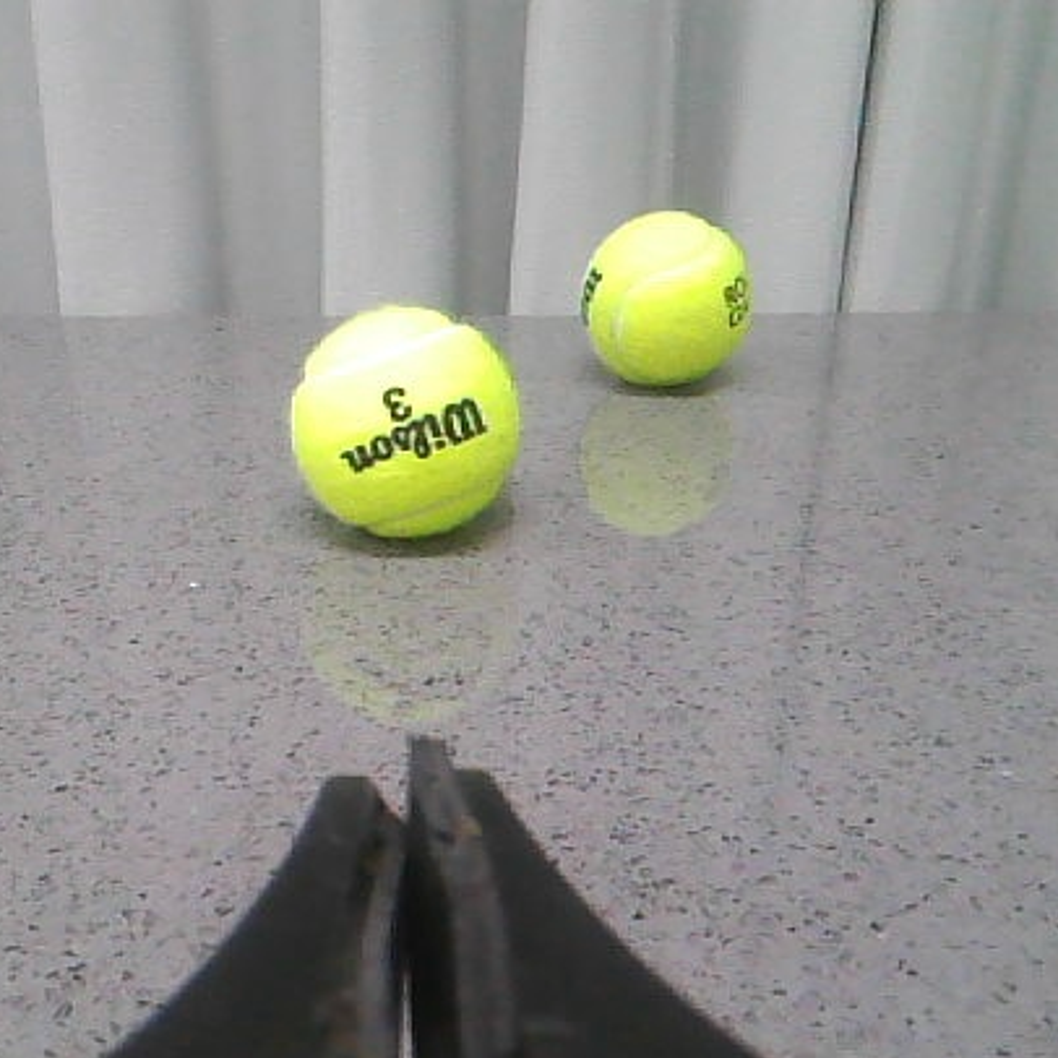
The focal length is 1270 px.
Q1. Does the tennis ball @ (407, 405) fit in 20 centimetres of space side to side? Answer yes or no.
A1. Yes.

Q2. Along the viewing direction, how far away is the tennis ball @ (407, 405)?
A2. 35.3 centimetres.

